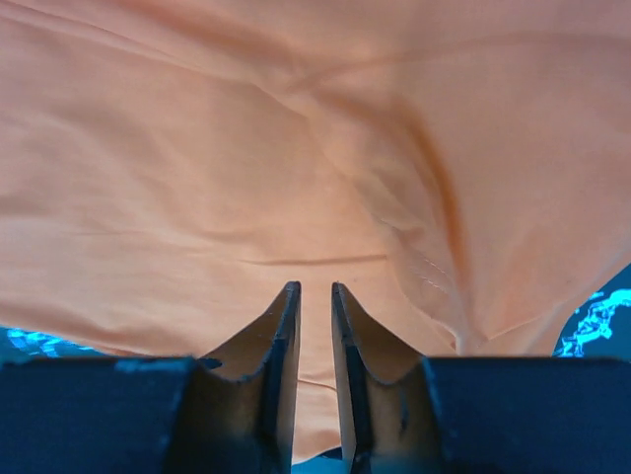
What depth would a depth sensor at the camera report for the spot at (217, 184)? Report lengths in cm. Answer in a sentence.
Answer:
The spot at (217, 184) sits 17.9 centimetres from the camera.
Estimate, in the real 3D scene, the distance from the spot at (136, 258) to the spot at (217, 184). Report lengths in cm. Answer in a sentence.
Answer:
In the real scene, the spot at (136, 258) and the spot at (217, 184) are separated by 6.8 centimetres, point to point.
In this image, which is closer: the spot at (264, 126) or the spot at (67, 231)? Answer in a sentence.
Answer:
Of the spot at (264, 126) and the spot at (67, 231), the shallower in depth is the spot at (264, 126).
